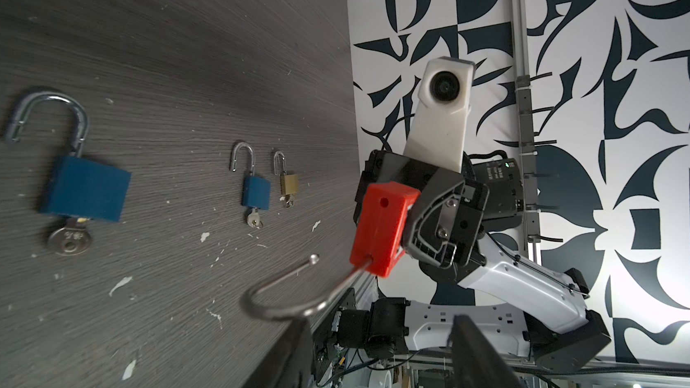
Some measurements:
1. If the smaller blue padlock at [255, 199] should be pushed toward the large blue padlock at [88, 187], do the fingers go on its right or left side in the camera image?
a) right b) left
a
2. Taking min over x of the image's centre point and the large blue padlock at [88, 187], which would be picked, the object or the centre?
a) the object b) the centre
a
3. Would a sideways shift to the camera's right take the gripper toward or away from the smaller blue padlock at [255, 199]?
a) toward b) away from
b
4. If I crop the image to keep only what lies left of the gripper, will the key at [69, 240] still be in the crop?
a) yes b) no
a
